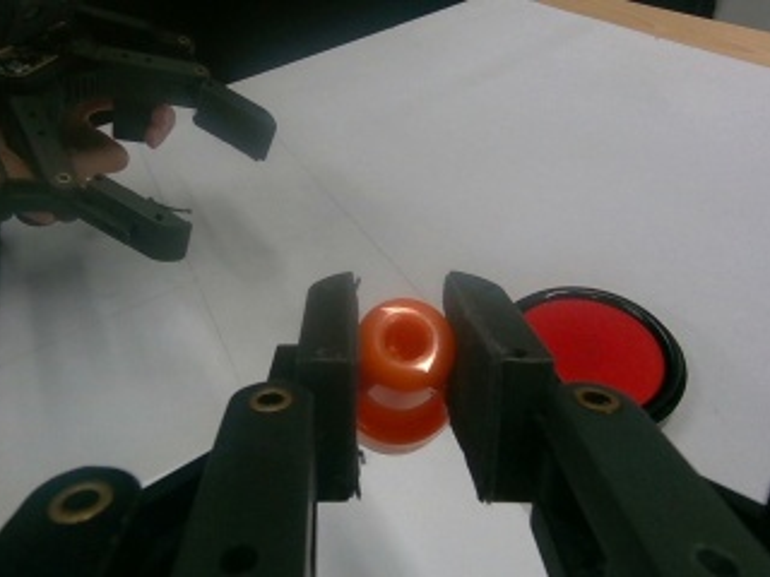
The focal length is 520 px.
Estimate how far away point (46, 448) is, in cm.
21.9
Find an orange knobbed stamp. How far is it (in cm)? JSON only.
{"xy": [400, 371], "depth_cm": 9.2}
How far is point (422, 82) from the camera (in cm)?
40.4
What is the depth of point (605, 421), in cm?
6.6
